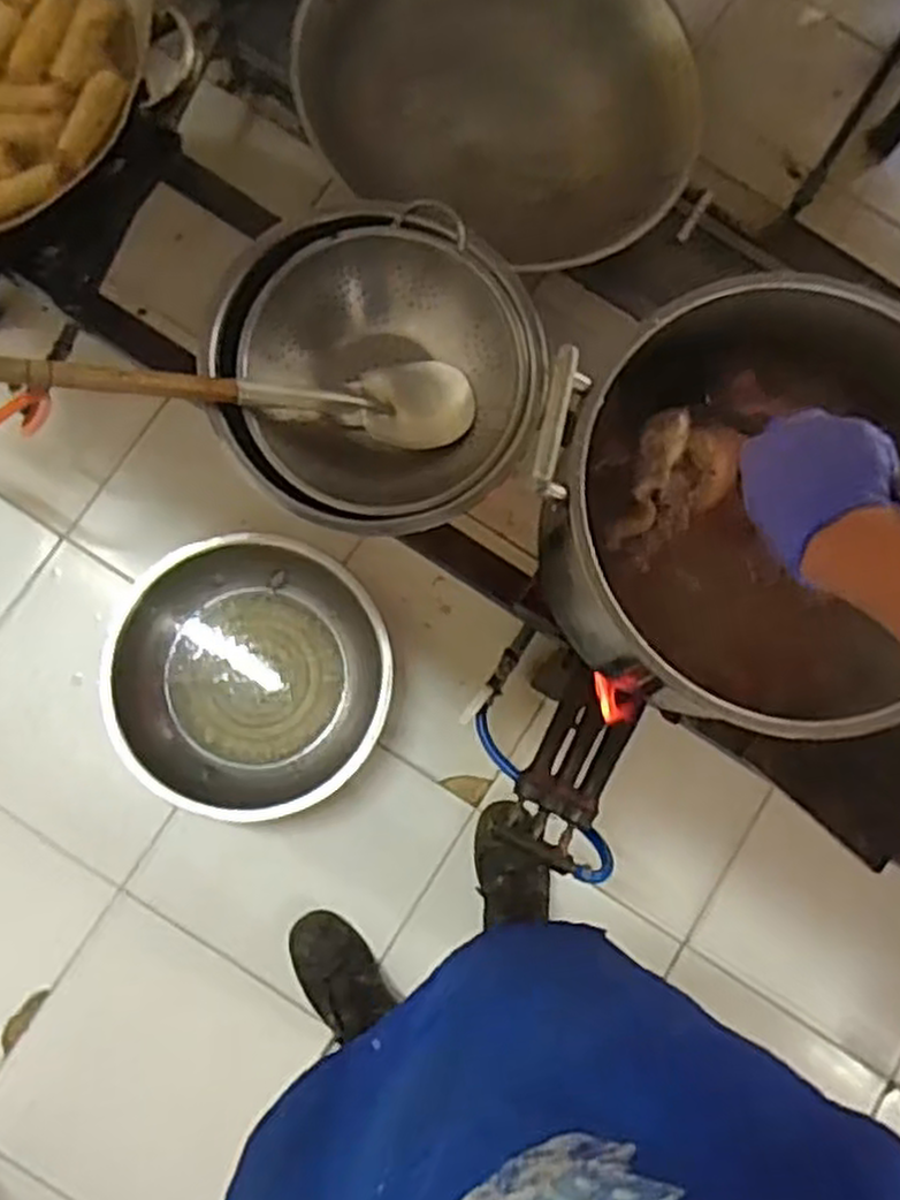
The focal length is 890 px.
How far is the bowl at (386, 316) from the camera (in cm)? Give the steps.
Edge pixels: (199, 367), (549, 367)
True size ≈ 43.2 cm
Size in the image = 549 - 199 = 350 px
Distance from the camera = focal length × true size / size in the image = 890 × 43.2 / 350 = 109.9 cm
